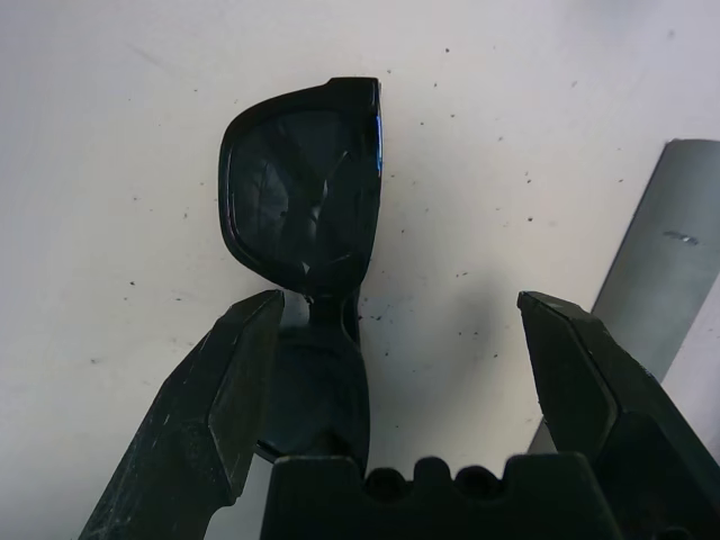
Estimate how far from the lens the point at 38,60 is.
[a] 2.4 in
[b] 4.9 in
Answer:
[b] 4.9 in
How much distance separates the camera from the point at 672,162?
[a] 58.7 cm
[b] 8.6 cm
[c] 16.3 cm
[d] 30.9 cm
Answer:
[c] 16.3 cm
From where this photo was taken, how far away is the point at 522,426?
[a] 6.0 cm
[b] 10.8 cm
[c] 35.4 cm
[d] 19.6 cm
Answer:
[d] 19.6 cm
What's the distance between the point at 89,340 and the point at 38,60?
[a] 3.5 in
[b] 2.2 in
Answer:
[a] 3.5 in
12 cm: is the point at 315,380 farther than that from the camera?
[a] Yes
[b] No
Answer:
[a] Yes
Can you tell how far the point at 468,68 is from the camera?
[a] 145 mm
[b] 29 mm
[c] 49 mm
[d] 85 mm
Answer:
[a] 145 mm
